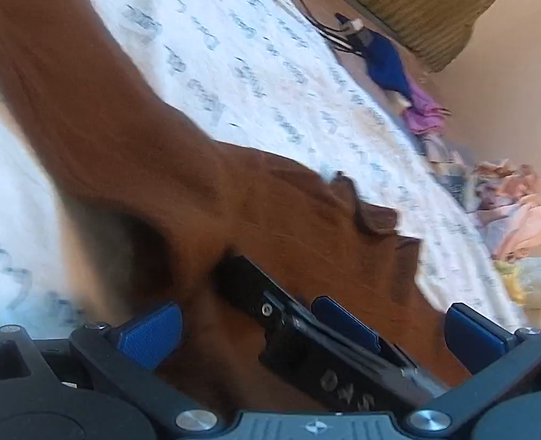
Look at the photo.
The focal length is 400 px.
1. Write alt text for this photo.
A black gripper with blue pads reaches over a brown garment on a white printed sheet.
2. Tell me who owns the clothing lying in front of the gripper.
Can't tell from the photo.
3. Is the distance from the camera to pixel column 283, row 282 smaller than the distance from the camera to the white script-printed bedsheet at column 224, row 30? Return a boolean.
True
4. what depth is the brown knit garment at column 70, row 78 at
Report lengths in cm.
19.4
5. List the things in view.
Brown garment, white printed sheet, black and blue gripper, colourful fabrics, dark cord, woven-looking object
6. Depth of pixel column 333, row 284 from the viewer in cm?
32.2
